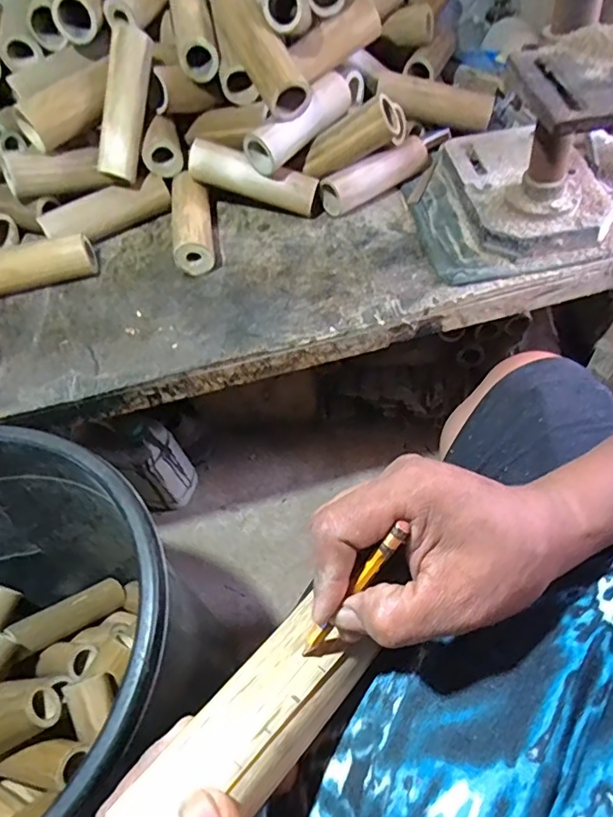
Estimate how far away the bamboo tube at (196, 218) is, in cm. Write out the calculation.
Opposite edges: (185, 171), (196, 277)
Real size ~ 15.1 cm
Size in the image = sqrt((196 - 185)**2 + (277 - 171)**2) = 107 px
Focal length ~ 540 px
Depth = focal length * real size / size in the image = 540 * 15.1 / 107 = 76.2 cm
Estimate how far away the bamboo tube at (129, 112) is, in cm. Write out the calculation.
Opposite edges: (134, 25), (117, 179)
Real size ~ 21.0 cm
Size in the image = sqrt((134 - 117)**2 + (179 - 25)**2) = 155 px
Depth = focal length * real size / size in the image = 540 * 21.0 / 155 = 73.2 cm
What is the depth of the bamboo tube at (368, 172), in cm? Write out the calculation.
Opposite edges: (322, 203), (427, 150)
Real size ~ 17.6 cm
Size in the image = sqrt((427 - 322)**2 + (203 - 150)**2) = 118 px
Depth = focal length * real size / size in the image = 540 * 17.6 / 118 = 80.5 cm
